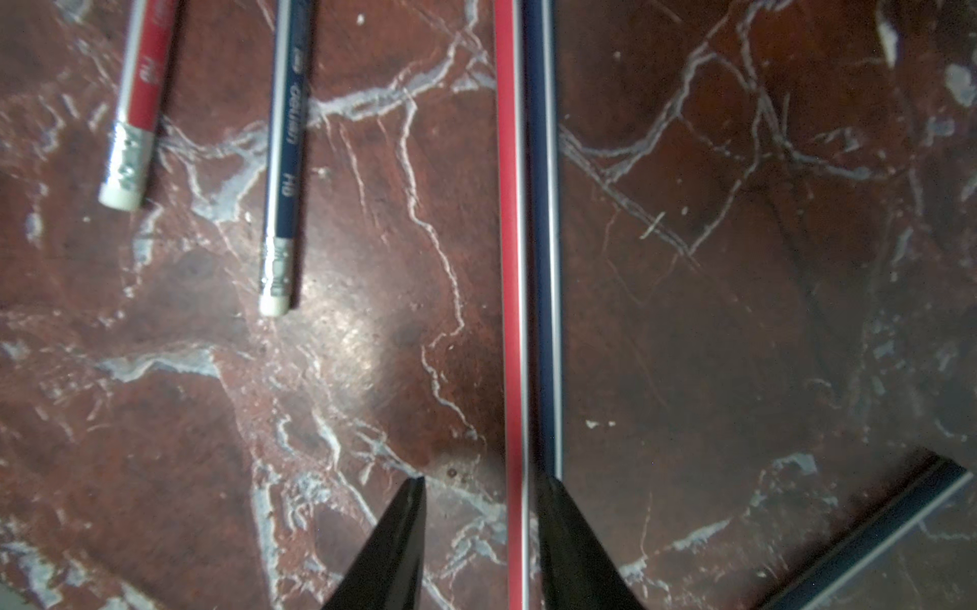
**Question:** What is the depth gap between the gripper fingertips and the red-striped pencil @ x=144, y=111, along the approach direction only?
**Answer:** Approx. 2.8 cm.

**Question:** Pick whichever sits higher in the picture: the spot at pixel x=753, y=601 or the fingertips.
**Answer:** The fingertips.

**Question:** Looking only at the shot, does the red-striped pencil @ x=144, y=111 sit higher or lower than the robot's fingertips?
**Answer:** Higher.

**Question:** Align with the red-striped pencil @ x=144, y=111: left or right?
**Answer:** Left.

